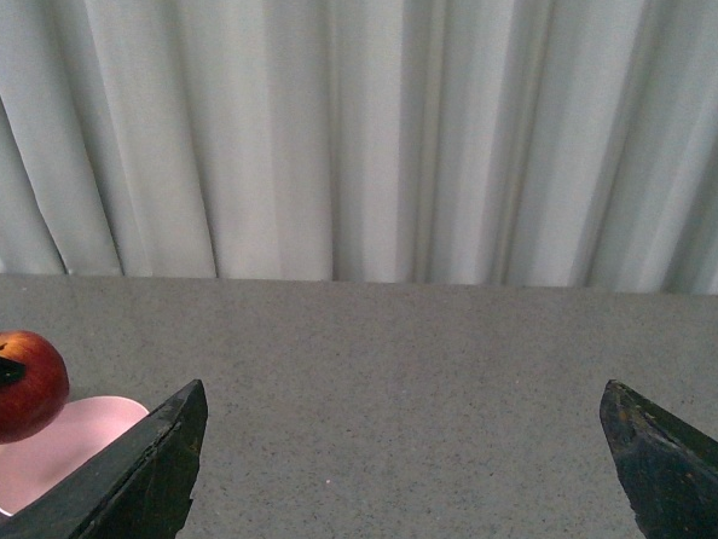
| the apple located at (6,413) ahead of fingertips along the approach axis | 143 mm |
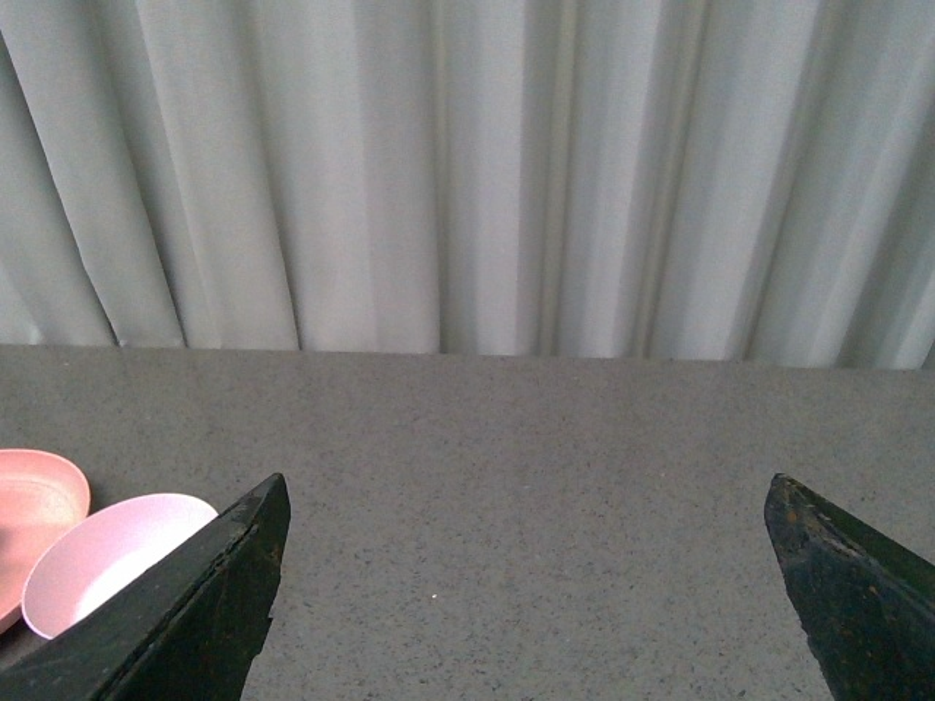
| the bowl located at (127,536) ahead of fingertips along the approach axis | 229 mm |
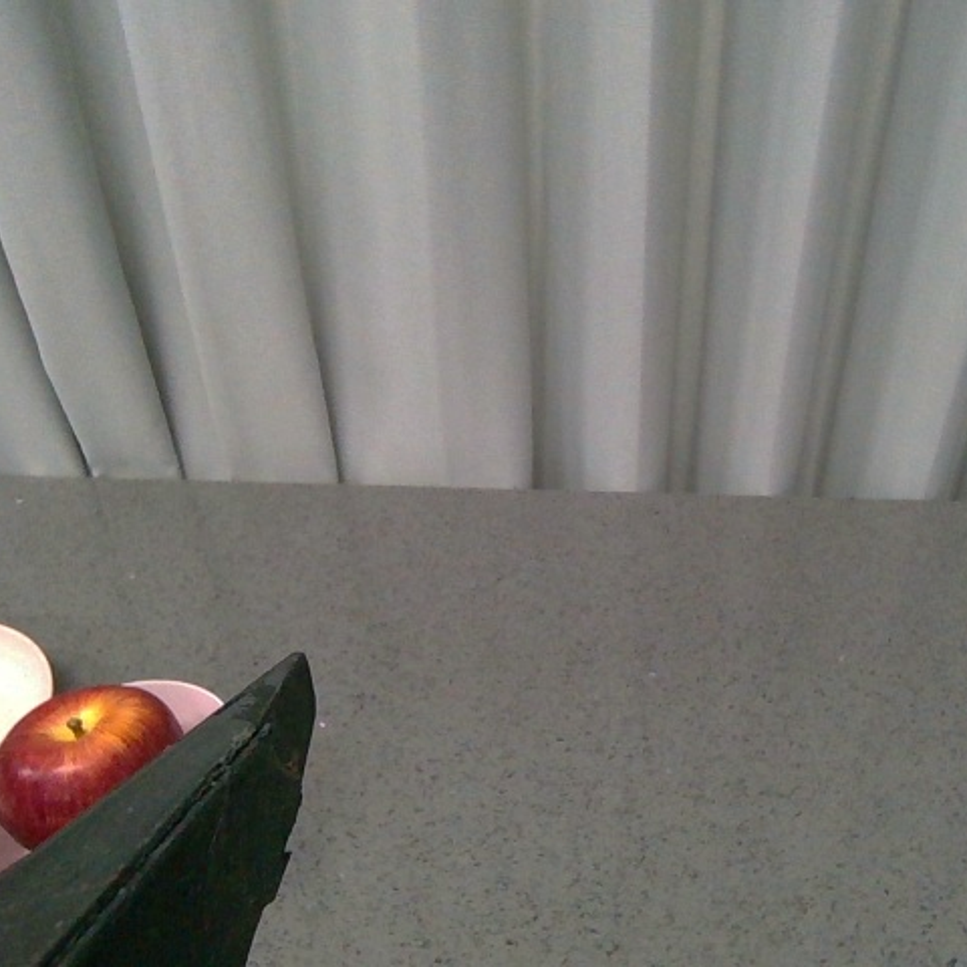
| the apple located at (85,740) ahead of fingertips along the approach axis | 172 mm |
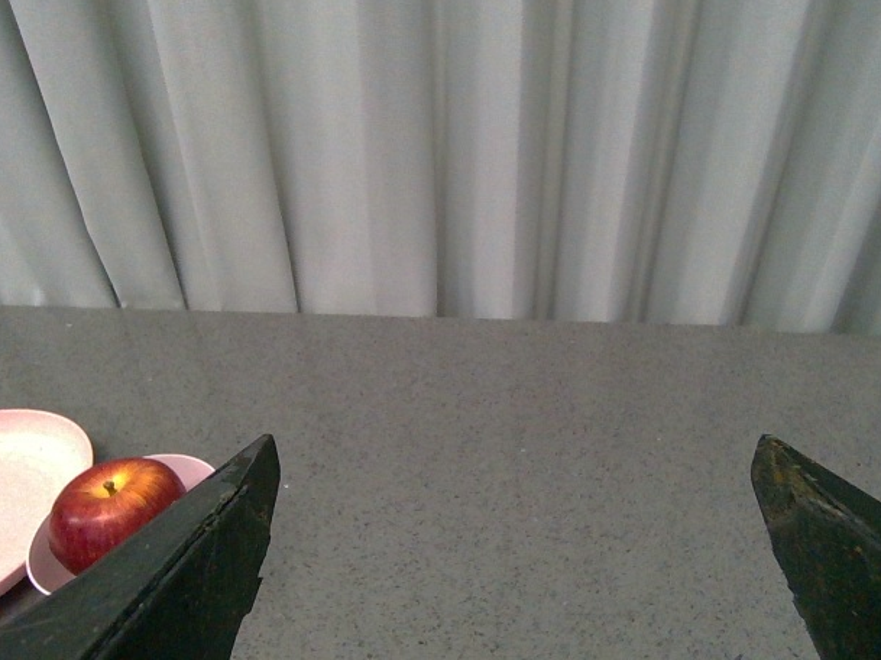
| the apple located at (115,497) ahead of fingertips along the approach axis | 172 mm |
